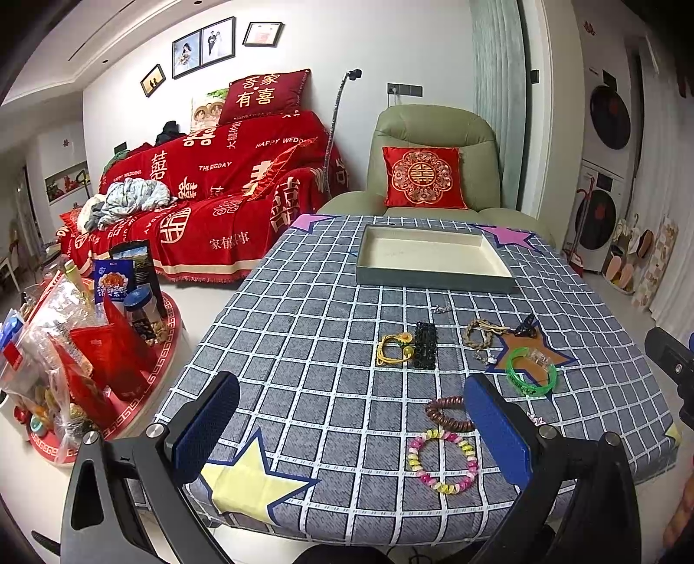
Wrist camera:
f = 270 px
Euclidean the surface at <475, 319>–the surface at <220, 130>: 2.1 m
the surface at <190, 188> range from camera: 1.7 m
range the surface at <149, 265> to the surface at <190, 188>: 1.4 m
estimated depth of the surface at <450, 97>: 1.5 m
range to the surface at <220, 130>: 1.5 m
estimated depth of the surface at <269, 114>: 1.5 m
